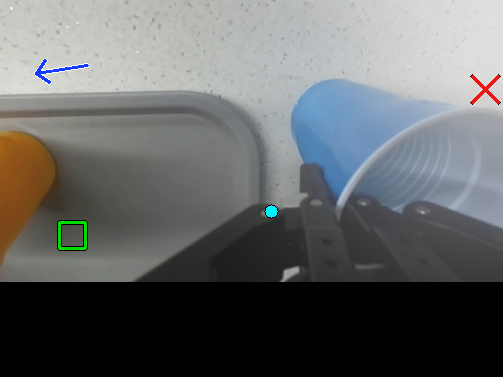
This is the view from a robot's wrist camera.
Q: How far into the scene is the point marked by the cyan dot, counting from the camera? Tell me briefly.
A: I'd say 4.8 in.
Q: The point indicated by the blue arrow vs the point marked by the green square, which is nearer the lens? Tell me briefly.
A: The point indicated by the blue arrow, it seems.
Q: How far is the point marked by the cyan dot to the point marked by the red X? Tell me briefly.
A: Somewhere around 9.5 in.
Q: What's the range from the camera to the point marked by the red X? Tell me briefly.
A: I'd say 10.8 in.
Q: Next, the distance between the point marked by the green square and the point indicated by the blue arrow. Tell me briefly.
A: Roughly 5.4 in.
